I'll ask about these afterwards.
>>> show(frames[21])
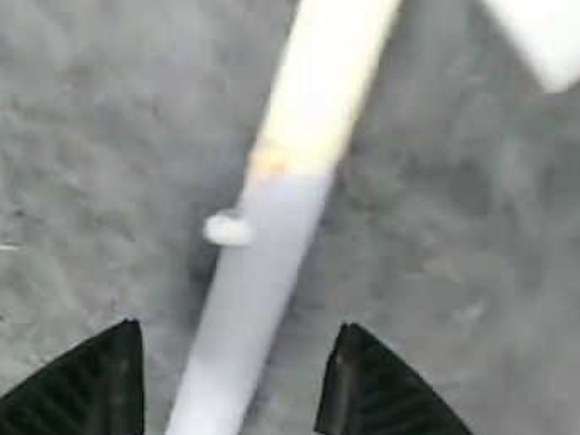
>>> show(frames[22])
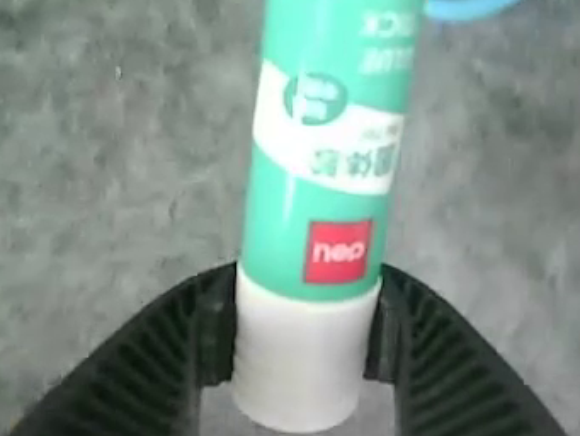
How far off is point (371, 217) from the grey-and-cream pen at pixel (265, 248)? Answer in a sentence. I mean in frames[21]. Point (371, 217) lies at a distance from the grey-and-cream pen at pixel (265, 248) of about 1.9cm.
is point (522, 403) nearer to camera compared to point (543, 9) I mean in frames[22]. yep
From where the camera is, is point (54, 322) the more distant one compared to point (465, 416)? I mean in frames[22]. yep
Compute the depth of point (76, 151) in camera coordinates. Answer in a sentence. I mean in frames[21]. Point (76, 151) lies at roughly 11.5cm from the camera.
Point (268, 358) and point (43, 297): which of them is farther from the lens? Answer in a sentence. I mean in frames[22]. Depth comparison of point (268, 358) and point (43, 297): the farther is point (43, 297).
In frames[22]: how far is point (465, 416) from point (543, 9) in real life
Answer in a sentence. Taking depth into account, point (543, 9) and point (465, 416) are 13.1cm apart.
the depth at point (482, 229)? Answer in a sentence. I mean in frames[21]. Seen from the camera, point (482, 229) lies at a depth of 12.4cm.
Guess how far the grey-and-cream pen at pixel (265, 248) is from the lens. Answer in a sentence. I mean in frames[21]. Looking through the camera, the grey-and-cream pen at pixel (265, 248) is about 11.5cm away.
